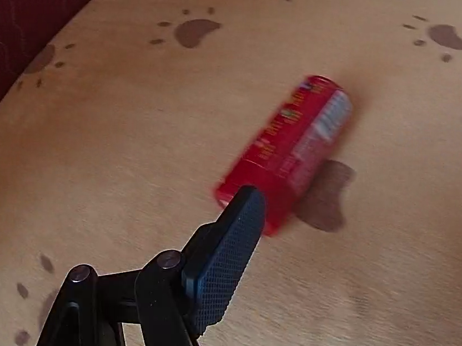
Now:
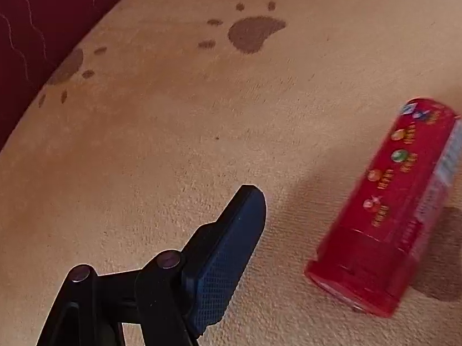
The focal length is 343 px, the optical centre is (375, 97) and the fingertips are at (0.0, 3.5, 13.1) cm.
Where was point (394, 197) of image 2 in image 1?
[280, 140]
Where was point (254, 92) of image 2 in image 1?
[191, 76]
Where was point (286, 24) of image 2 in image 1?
[221, 25]
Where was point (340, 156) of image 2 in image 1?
[252, 120]
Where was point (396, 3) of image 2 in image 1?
[315, 8]
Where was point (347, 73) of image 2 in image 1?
[266, 62]
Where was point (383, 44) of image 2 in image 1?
[297, 40]
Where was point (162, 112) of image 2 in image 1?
[119, 92]
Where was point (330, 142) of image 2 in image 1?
[245, 111]
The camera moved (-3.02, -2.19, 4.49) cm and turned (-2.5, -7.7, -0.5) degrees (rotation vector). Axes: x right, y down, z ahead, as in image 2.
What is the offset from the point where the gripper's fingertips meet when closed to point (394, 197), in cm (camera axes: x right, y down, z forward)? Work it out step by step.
Same point in image 1: (280, 140)
Lens distortion: small
Without the rotation = (280, 140) rotated by (2.5, 7.7, 0.5) degrees = (328, 123)
Disparity in y = 123 - 197 = -74 px
Pixels from centre = 123 - 97 = 26 px
Depth = (focal length * move down - pixels from centre * move ahead) / disparity = (343 * (-2.19) - 26 * 4.49) / (-74) = (-751.17 - 116.74) / (-74) = -867.91 / (-74) = 11.7 cm
Right of the camera = (x - centre x) * depth / focal length = (394 - 375) * 11.7 / 343 = 0.6 cm
Down from the camera = (y - centre y) * depth / focal length = (197 - 97) * 11.7 / 343 = 3.4 cm
Offset = (right, down, depth) - fingertips = (0.6, 3.4, 11.7) - (0.0, 3.5, 13.1) = (0.6, -0.1, -1.4) cm
If I closed now, would that point be between the fingertips? yes
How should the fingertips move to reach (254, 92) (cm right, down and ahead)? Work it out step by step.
Same point in image 1: (191, 76)
Lens distortion: too large to triangulate
Depth by eye ≈ 18.2 cm
Right of the camera ≈ -6.7 cm
Down from the camera ≈ -0.3 cm
Offset = (right, down, depth) - fingertips = (-6.7, -0.3, 18.2) - (0.0, 3.5, 13.1) = (-6.7, -3.8, 5.1) cm
If I closed now, would that point be between the fingertips? no
